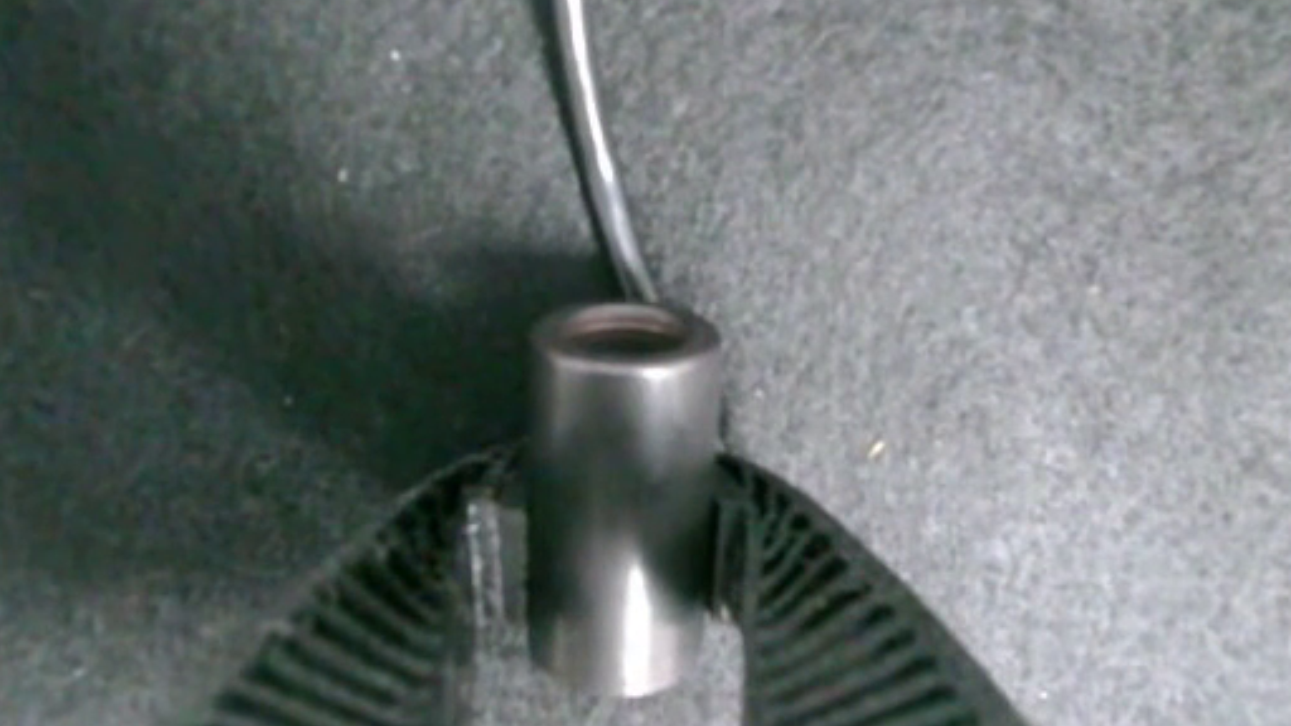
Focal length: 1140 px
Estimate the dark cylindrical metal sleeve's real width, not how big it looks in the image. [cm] 1.7cm
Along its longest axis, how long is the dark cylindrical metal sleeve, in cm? 3.8cm
